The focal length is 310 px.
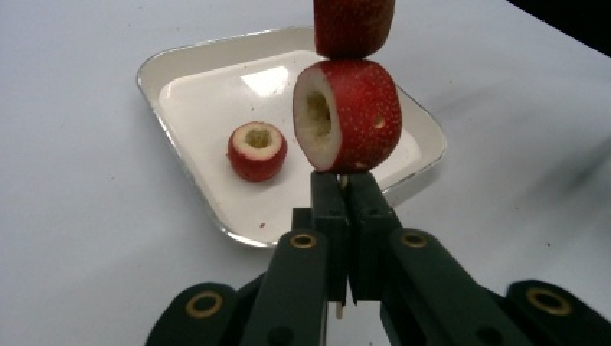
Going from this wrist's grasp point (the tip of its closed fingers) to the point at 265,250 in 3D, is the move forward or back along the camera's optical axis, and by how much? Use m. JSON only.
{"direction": "forward", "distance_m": 0.034}

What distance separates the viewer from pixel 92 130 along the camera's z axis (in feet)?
0.565

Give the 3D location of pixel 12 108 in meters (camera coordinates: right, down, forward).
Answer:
(-0.162, -0.036, 0.172)

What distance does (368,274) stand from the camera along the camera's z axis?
0.075 m

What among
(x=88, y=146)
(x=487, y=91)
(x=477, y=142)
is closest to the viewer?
(x=88, y=146)

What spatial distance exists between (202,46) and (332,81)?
16.5 centimetres

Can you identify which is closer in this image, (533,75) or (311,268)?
(311,268)

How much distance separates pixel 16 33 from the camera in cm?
20.9

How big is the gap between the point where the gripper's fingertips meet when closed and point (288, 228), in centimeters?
4.9

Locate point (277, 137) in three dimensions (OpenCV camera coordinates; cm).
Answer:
(-1.5, -1.8, 16.2)

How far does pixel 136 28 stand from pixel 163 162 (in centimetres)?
13.6

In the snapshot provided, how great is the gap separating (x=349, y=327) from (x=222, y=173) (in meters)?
0.097

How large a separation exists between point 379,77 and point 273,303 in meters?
0.054

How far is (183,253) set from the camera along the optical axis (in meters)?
0.140

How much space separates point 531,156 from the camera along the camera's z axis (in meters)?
0.226

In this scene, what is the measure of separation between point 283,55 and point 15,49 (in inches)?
6.88

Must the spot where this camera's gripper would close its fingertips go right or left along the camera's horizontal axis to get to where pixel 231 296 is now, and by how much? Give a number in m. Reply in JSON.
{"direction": "left", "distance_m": 0.024}

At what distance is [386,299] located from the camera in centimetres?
7.2

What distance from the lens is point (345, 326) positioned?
133 mm

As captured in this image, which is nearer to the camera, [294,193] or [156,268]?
[156,268]

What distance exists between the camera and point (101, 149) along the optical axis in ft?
0.545

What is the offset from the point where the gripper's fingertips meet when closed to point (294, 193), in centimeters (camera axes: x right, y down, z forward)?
(-1.6, 0.4, 5.4)

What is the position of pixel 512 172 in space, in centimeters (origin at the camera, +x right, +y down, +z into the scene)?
(14.1, -0.1, 21.2)

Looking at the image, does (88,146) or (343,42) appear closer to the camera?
(343,42)

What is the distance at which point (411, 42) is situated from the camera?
11.82 inches

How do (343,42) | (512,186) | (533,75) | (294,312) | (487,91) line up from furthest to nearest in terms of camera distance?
(533,75)
(487,91)
(512,186)
(343,42)
(294,312)

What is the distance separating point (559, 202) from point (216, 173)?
21.7 centimetres
